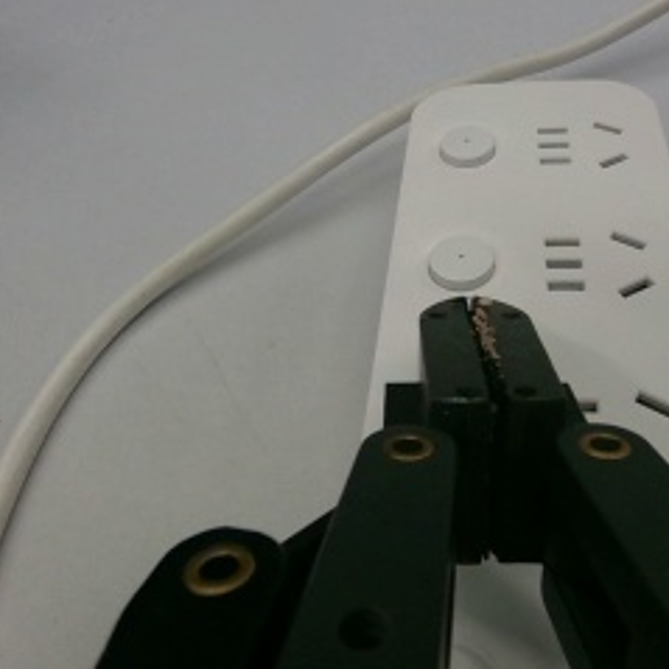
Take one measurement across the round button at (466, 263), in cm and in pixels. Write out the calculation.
Real size ≈ 1.4 cm
Opposite edges: (429, 263), (494, 263)
Size in the image = 494 - 429 = 65 px
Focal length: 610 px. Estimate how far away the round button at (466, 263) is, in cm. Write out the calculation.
Distance from the camera = focal length * real size / size in the image = 610 * 1.4 / 65 = 13.1 cm
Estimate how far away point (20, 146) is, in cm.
24.6
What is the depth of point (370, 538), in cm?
5.8
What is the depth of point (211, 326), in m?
0.171
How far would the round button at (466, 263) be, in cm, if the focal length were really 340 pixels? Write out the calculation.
Distance from the camera = focal length * real size / size in the image = 340 * 1.4 / 65 = 7.3 cm
